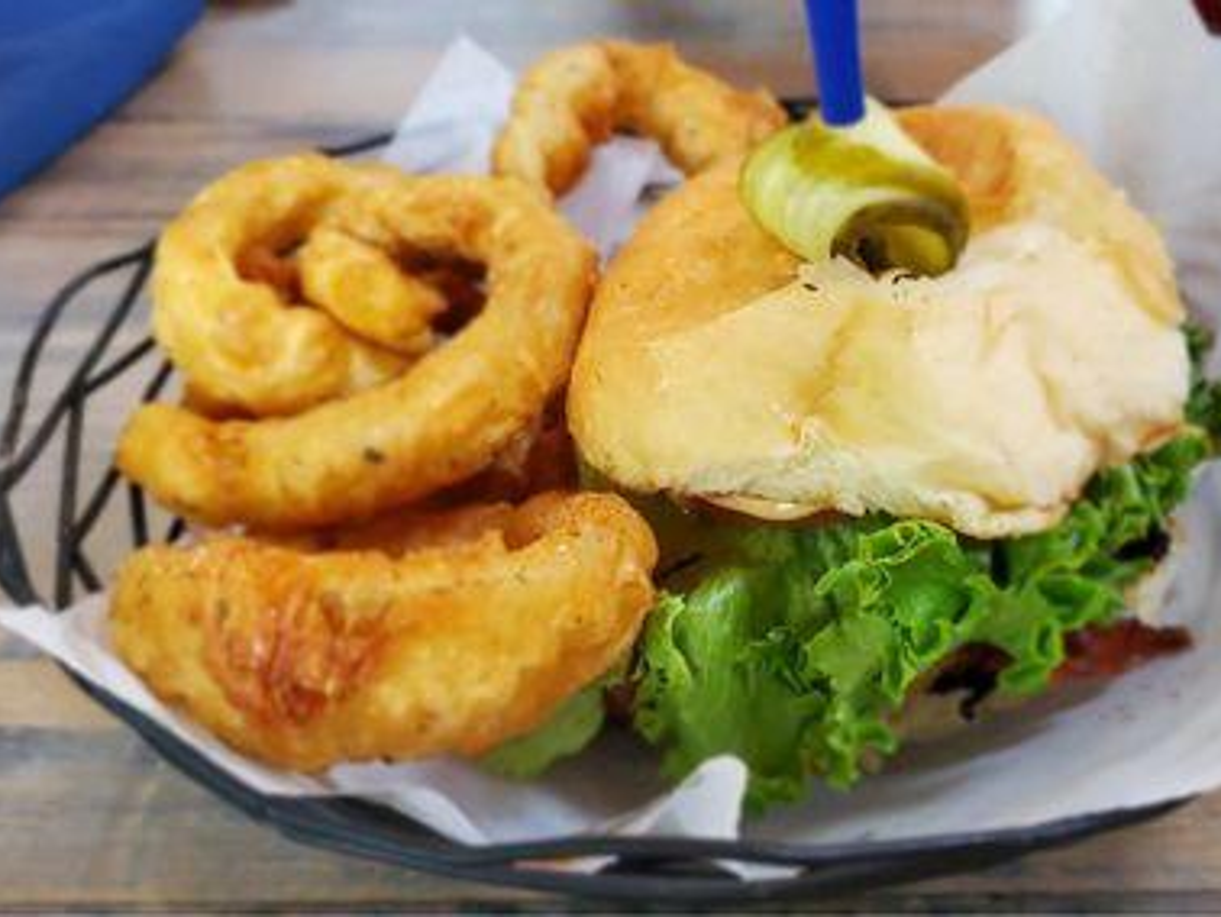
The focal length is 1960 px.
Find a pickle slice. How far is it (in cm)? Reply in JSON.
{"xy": [857, 195], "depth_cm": 33.1}
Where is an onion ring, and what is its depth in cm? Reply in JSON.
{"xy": [389, 631], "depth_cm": 31.7}
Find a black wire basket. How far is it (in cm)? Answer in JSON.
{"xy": [376, 821], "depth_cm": 33.8}
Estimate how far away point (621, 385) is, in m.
0.349
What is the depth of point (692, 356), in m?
0.346
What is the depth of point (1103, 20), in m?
0.440
